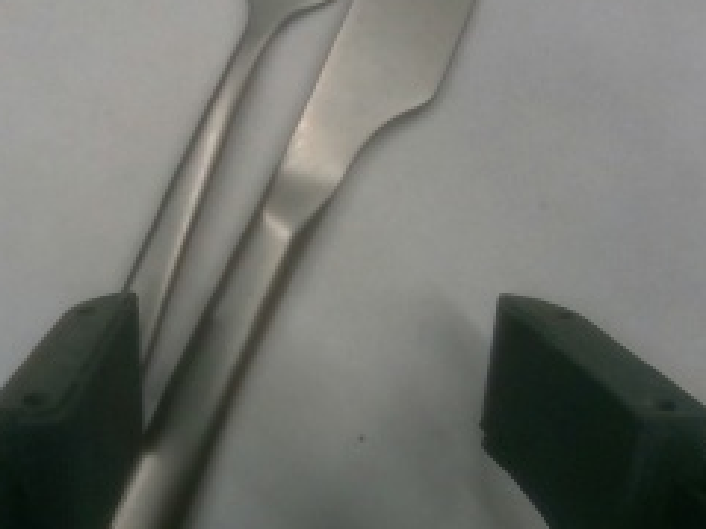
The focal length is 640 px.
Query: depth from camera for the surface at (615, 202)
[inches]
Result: 4.8
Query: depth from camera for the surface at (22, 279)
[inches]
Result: 4.3
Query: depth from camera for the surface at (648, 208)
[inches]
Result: 4.9
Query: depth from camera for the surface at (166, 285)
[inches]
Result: 4.3
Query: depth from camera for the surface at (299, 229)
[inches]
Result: 4.4
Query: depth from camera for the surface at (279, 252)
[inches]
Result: 4.4
